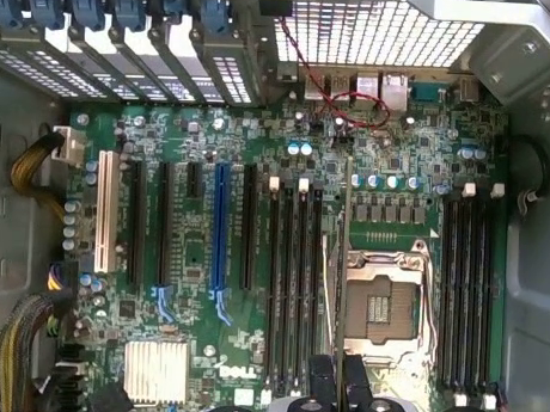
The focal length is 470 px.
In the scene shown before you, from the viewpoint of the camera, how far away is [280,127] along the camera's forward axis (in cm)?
34.6

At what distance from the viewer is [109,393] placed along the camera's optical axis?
292 millimetres

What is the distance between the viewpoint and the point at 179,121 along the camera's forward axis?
1.152ft

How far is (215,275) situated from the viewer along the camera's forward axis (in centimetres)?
33.2

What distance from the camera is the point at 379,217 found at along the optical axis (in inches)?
13.06

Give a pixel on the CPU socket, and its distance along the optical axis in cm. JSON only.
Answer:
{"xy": [384, 308], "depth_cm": 33.0}

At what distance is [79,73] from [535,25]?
24.9cm

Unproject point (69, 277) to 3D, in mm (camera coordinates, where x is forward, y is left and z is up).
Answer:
(334, 144, -51)

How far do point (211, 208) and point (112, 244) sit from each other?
0.243 feet

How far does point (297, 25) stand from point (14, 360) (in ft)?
0.780

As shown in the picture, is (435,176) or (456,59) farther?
(435,176)

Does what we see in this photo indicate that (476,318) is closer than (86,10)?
No

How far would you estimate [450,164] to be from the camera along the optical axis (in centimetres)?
33.7

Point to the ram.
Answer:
(341, 268)

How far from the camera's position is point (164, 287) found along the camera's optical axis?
1.099 ft

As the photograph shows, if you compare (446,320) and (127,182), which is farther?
(127,182)

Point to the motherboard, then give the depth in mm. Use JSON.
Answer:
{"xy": [193, 301], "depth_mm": 341}

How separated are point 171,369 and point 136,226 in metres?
0.105

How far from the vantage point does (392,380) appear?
0.325 meters

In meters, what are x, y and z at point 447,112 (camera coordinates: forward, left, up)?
(0.340, -0.126, 0.068)
